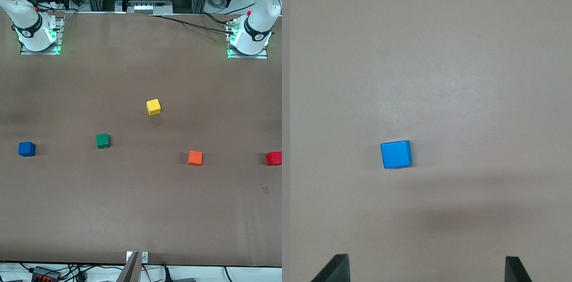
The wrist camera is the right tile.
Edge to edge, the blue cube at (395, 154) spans six centimetres.
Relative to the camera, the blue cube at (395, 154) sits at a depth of fifty-two centimetres.
